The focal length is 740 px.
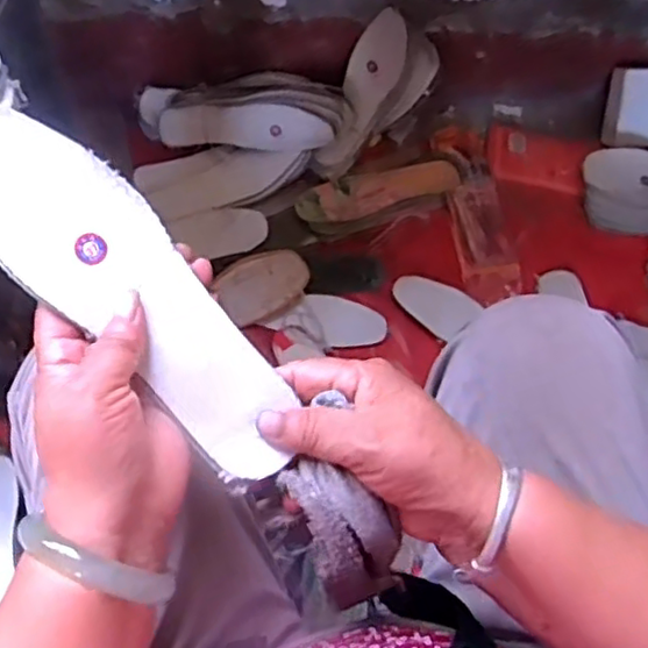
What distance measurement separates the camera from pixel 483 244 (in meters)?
1.003

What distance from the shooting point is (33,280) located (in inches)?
13.20

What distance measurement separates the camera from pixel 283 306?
927 mm

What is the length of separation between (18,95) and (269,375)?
0.867 ft

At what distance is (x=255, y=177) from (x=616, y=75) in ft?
1.714

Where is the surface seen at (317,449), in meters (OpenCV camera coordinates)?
(-0.005, 0.059, 0.346)

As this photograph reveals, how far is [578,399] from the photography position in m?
0.463

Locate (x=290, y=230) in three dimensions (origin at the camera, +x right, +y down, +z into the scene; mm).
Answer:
(-50, -121, 965)

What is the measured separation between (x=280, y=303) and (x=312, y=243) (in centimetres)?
9.1

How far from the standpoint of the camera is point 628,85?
106.3 cm

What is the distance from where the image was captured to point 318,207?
0.983 m

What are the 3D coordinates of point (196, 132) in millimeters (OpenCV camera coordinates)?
(-174, -253, 962)

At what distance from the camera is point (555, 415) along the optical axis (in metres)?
0.463

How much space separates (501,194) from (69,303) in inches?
31.41

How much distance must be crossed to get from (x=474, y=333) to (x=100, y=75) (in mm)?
649

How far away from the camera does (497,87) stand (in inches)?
44.72

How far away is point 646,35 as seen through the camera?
1.030 m

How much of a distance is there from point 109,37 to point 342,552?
76.1cm
